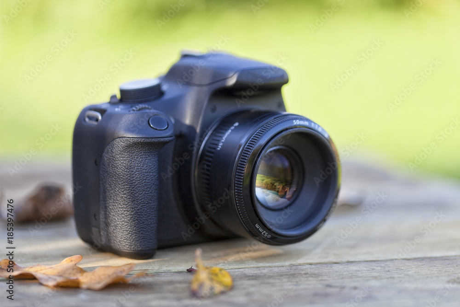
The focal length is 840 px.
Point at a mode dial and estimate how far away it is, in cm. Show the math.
Pixel: (140, 90)
Endpoints: (119, 94), (161, 87)
Size in the image = sqrt((161 - 119)^2 + (94 - 87)^2) = 43 px
Actual size ≈ 2.1 cm
Distance = focal length * actual size / size in the image = 840 * 2.1 / 43 = 41.0 cm
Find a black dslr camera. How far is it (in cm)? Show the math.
Pixel: (201, 161)
Endpoints: (74, 170), (335, 150)
Size in the image = sqrt((335 - 74)^2 + (170 - 150)^2) = 262 px
Actual size ≈ 13.1 cm
Distance = focal length * actual size / size in the image = 840 * 13.1 / 262 = 42.0 cm
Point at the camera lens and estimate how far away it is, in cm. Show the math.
Pixel: (267, 176)
Endpoints: (196, 165), (338, 186)
Size in the image = sqrt((338 - 196)^2 + (186 - 165)^2) = 144 px
Actual size ≈ 7.1 cm
Distance = focal length * actual size / size in the image = 840 * 7.1 / 144 = 41.4 cm
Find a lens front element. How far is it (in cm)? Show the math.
Pixel: (277, 178)
Endpoints: (271, 208), (283, 147)
Size in the image = sqrt((283 - 271)^2 + (208 - 147)^2) = 62 px
Actual size ≈ 3.1 cm
Distance = focal length * actual size / size in the image = 840 * 3.1 / 62 = 42.0 cm
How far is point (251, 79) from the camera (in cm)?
42.1
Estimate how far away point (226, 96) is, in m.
0.431
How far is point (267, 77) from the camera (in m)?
0.427
